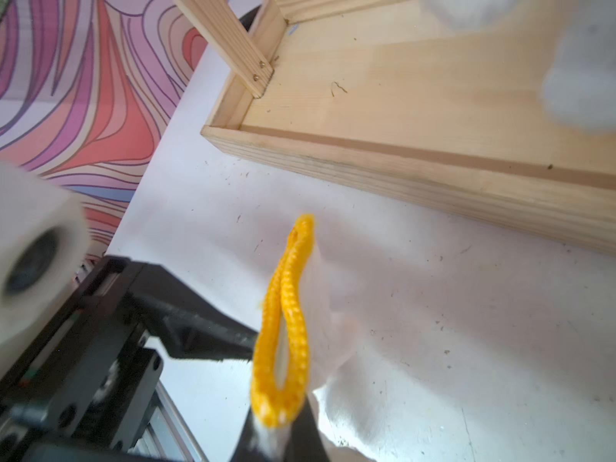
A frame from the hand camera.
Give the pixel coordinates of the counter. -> 446,320
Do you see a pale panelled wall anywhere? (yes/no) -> no
